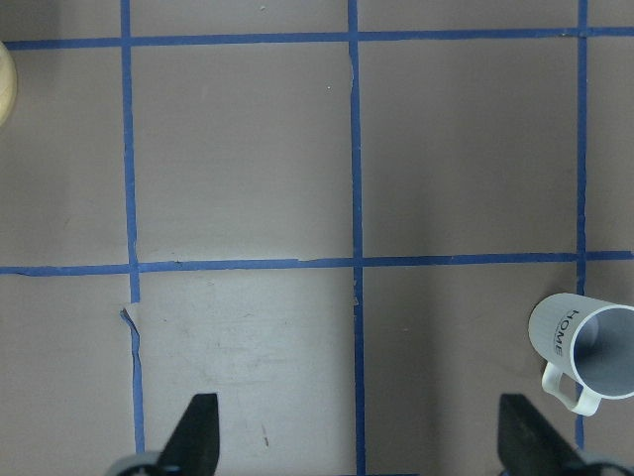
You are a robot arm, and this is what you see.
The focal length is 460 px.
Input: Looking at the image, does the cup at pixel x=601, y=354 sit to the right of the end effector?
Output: yes
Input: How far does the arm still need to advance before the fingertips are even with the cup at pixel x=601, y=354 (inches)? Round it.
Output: 12 in.
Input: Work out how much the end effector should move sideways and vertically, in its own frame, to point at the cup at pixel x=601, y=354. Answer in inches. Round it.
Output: Right 11 in, down 4 in.
